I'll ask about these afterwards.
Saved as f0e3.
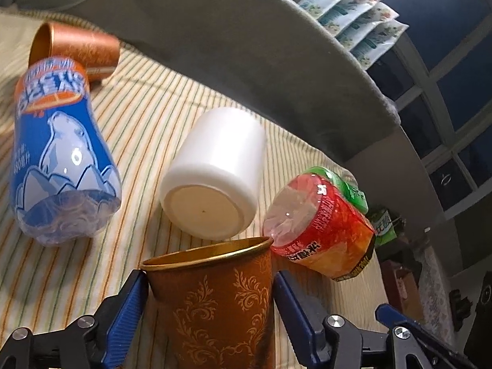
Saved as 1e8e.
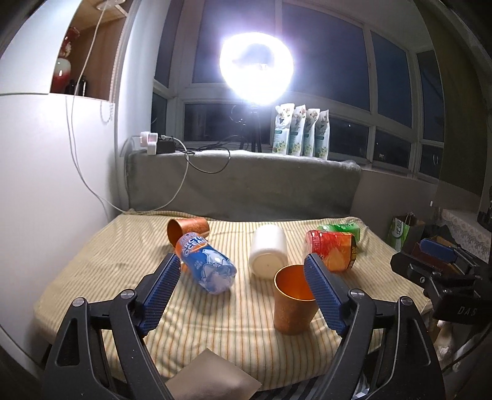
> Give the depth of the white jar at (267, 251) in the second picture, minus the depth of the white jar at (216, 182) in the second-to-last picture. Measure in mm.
167 mm
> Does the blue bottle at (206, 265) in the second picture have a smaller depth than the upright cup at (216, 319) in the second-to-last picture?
No
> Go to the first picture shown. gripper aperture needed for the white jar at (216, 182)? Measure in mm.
65 mm
